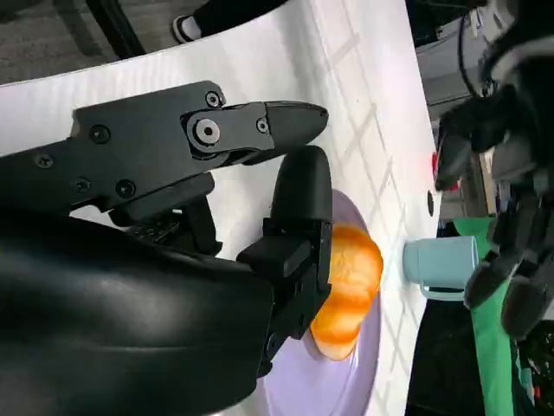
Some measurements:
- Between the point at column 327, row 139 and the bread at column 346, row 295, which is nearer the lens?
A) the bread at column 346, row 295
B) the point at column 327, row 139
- A
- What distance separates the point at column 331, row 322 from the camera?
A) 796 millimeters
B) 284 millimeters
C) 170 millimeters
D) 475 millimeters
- B
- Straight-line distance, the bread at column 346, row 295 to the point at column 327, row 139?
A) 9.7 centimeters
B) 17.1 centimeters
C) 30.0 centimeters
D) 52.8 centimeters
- B
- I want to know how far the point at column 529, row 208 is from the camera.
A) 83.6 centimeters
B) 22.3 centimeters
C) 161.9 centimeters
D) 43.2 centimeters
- B
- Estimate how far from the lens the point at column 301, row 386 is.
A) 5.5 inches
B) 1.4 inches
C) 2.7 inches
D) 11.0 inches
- D
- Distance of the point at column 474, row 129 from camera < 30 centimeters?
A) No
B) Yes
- B
